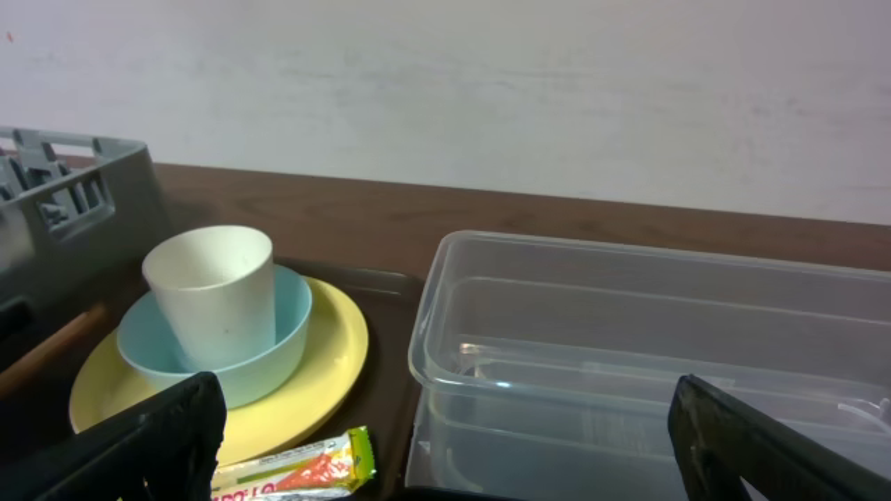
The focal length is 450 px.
**In your own frame, how far and which ways do you need to move to touch the small yellow-green plastic snack wrapper at x=320, y=471 (centimeters)? Roughly is fine.**
6 cm left / 14 cm down / 10 cm forward

**how much to nudge the hand left or right for the bowl at x=149, y=348
Measure in centimeters. Roughly is fine.**
19 cm left

**Does the TCP fall short of the bowl at x=149, y=348 after 30 cm along its heading? True or false?**
False

